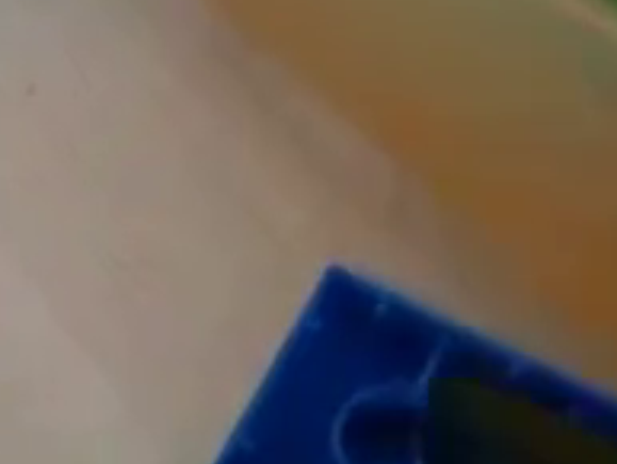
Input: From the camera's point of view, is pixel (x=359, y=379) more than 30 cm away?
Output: no
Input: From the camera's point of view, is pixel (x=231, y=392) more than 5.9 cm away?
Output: yes
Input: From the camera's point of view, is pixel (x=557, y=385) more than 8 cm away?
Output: yes
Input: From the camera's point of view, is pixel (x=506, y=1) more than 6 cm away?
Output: yes
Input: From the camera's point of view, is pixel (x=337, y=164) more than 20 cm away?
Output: no
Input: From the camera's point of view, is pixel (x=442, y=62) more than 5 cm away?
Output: yes
